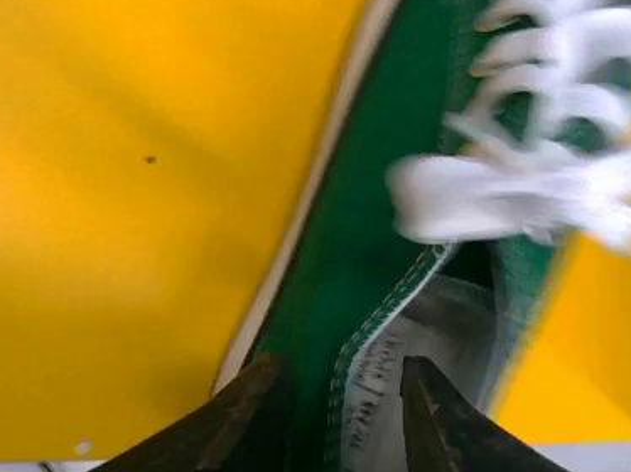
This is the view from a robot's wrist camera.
(1) Is the tool tip left of the shoe @ (x=523, y=22)? (yes/no)
Solution: Yes
